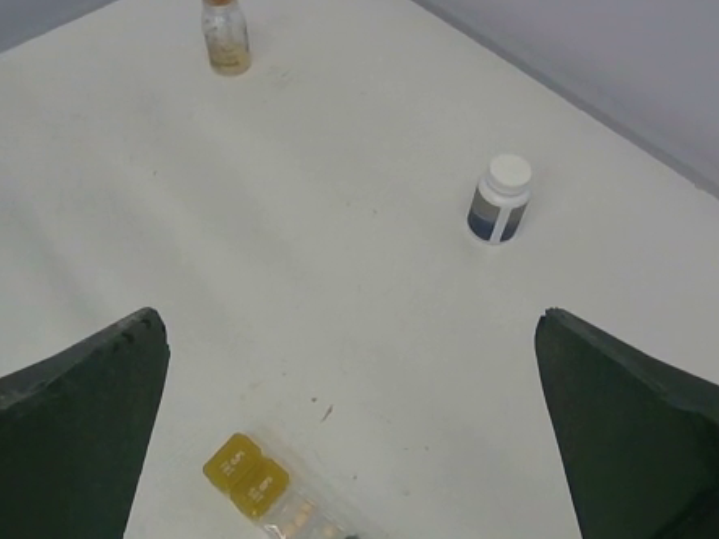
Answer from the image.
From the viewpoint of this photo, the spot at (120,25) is 0.80 metres away.
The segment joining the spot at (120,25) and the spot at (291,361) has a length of 0.53 metres.
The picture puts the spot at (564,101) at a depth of 0.75 metres.
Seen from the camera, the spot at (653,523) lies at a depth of 0.09 metres.
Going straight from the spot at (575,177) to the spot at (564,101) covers 0.12 metres.
